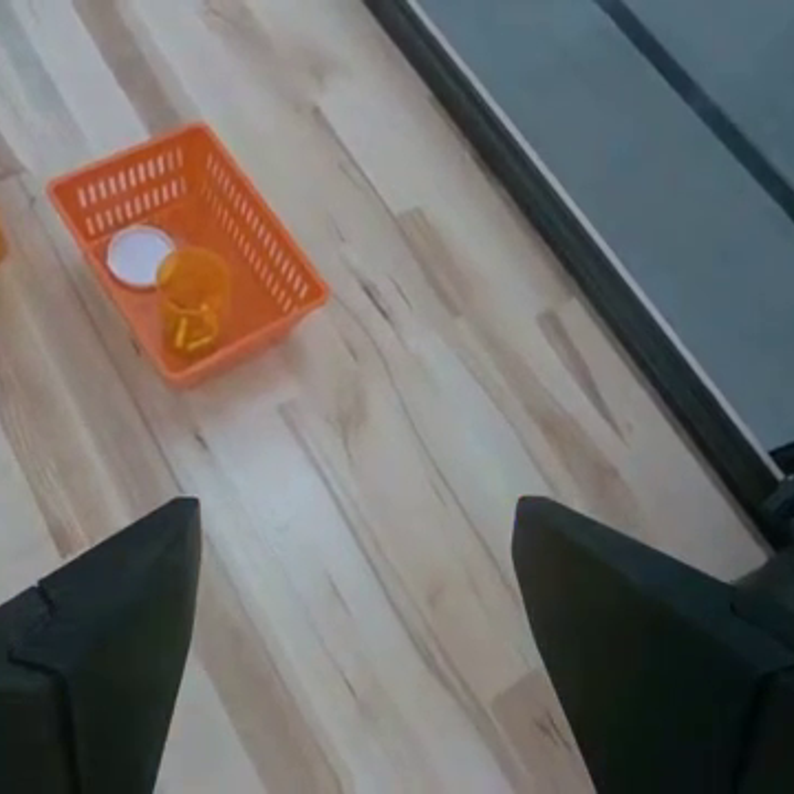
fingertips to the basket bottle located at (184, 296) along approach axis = 322 millimeters
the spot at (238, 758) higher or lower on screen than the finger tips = lower
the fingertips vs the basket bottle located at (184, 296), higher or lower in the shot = lower
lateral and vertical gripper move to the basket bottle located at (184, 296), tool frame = left by 75 millimeters and down by 35 millimeters
